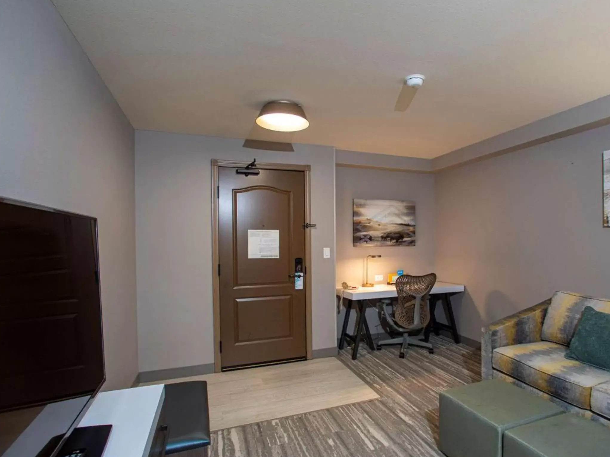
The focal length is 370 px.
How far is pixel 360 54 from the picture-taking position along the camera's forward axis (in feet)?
7.16

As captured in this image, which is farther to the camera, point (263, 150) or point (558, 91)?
point (263, 150)

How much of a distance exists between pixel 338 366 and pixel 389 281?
4.76 ft

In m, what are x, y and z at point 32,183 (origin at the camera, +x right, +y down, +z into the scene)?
(-1.05, -0.17, 1.62)

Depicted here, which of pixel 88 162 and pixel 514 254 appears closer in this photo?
pixel 88 162

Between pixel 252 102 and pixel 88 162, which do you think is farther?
pixel 252 102

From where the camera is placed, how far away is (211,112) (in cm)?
327

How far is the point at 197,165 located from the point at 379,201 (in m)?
2.29

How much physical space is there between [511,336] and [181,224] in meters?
3.28

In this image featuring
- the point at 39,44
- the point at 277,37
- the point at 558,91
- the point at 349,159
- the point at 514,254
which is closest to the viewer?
the point at 39,44

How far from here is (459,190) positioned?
4.59m

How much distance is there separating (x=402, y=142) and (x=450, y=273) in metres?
1.94

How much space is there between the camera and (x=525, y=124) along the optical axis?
3.28m

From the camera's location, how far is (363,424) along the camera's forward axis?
8.60 feet

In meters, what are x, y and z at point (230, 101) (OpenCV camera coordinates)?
(-0.55, -0.97, 3.01)

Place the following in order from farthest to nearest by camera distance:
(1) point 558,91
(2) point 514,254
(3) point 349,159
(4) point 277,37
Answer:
(3) point 349,159
(2) point 514,254
(1) point 558,91
(4) point 277,37

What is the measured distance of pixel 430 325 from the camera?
179 inches

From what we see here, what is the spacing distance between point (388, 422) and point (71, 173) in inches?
101

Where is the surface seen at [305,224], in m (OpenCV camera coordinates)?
(0.03, -0.04, 4.19)

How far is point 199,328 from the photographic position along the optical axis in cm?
388

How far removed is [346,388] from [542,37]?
9.93 feet

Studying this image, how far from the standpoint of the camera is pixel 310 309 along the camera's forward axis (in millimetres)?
4179

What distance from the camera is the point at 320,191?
167 inches
